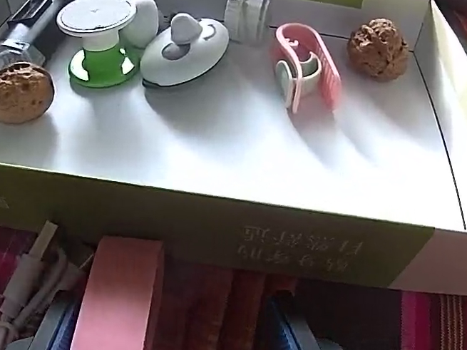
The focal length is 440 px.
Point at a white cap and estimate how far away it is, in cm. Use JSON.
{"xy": [247, 14], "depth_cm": 18.8}
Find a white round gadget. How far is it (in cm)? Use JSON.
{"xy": [184, 53], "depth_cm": 17.1}
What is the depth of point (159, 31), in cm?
20.4
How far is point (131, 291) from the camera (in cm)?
10.9
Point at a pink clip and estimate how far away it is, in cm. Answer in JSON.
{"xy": [305, 65], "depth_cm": 17.5}
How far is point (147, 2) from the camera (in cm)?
19.0
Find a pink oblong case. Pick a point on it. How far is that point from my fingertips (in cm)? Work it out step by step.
Where the fingertips would meet: pixel (172, 312), depth ≈ 12.9 cm
Pink oblong case: pixel (116, 329), depth ≈ 10.0 cm
Ahead = object depth - fingertip depth = 10.0 - 12.9 = -2.9 cm
Right of the fingertips ≈ -1.4 cm
Down from the fingertips ≈ -0.4 cm
Total distance = √(ahead² + right² + down²) = √((-2.9)² + (-1.4)² + (-0.4)²) = 3.2 cm
